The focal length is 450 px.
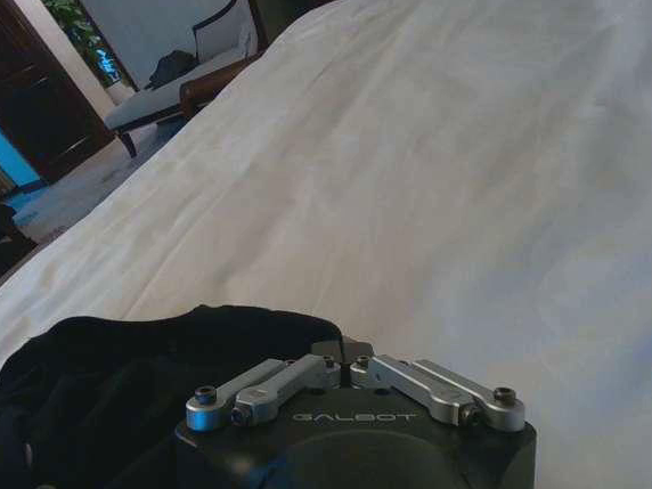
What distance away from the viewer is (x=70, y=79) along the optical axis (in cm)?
436.1

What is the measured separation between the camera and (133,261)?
459mm

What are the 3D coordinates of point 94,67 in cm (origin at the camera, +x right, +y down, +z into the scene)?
(-242.6, -184.9, 460.2)

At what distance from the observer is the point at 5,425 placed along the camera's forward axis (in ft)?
0.768

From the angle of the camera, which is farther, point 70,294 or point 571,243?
point 70,294

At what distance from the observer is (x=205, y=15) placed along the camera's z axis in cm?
340.7

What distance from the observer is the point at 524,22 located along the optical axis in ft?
1.732

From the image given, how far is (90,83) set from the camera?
452.1cm

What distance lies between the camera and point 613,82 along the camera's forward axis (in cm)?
34.6

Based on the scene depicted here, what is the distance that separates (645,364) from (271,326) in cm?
17.8

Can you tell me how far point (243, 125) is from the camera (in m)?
0.676

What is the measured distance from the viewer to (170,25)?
3.557 metres

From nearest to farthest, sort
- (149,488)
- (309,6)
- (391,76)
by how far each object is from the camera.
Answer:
(149,488), (391,76), (309,6)

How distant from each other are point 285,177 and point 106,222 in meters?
0.290

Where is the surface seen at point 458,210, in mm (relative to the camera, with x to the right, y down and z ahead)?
(91, -23, 309)

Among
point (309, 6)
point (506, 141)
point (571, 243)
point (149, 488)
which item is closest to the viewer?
point (149, 488)

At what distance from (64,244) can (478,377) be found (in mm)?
577

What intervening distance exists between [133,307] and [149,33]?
395.4 centimetres

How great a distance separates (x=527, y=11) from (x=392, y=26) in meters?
0.266

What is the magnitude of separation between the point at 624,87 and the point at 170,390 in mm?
383

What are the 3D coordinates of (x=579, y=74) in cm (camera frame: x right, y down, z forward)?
(21.3, -14.3, 37.8)

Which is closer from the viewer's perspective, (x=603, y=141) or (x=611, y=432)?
(x=611, y=432)

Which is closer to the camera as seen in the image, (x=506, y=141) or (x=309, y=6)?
(x=506, y=141)
